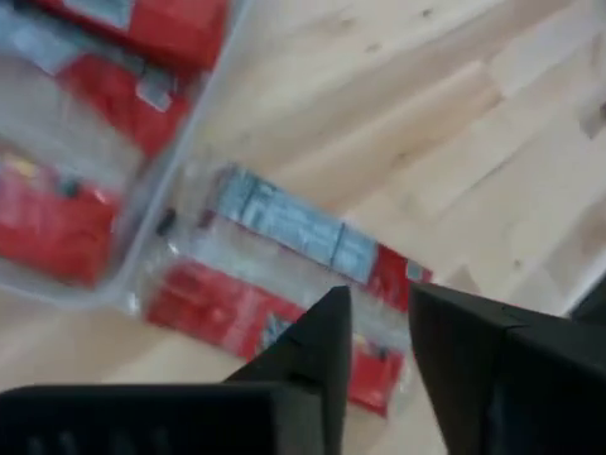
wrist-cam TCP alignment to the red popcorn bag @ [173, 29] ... left: 97 mm, up: 82 mm
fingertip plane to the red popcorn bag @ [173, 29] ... 135 mm
